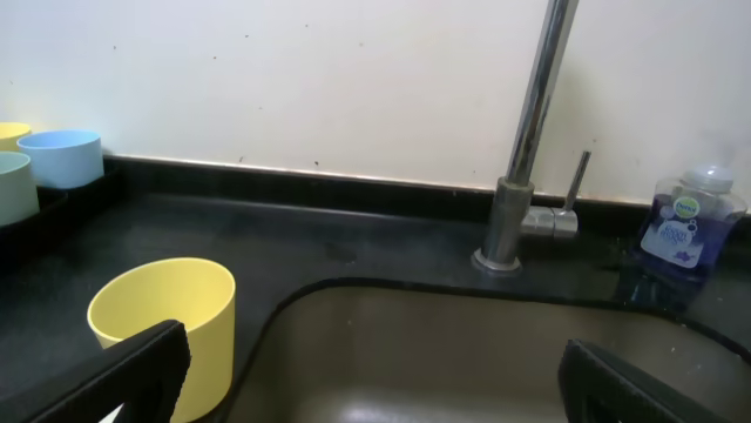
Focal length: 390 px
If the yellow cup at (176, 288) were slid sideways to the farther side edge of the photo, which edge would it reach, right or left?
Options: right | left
right
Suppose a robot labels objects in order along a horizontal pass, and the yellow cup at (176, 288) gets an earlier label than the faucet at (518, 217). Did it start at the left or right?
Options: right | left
left
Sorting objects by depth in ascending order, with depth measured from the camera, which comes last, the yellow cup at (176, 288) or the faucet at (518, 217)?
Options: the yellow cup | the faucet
the faucet
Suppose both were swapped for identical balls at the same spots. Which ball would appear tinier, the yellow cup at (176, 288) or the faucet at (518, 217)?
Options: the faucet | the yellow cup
the faucet
